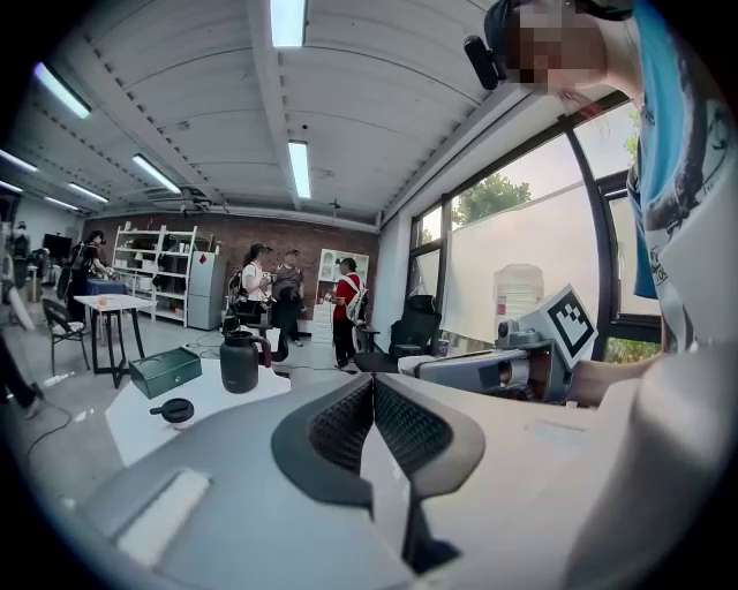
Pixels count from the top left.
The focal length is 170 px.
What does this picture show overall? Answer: A fisheye view from a gripper in a bright workshop-like room, with several people, tables, shelves and large windows.
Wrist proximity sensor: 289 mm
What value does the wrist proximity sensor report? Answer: 289 mm
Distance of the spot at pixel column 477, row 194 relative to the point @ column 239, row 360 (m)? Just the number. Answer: 2.42
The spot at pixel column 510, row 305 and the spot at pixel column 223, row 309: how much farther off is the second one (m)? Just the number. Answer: 2.13
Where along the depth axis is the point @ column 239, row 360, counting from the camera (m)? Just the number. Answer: 0.45
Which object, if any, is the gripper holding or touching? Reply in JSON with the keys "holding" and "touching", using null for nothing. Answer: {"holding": null, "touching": null}
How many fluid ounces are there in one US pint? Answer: 16 fluid ounces
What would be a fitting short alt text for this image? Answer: A gripper's wide-angle view of a busy indoor workspace.
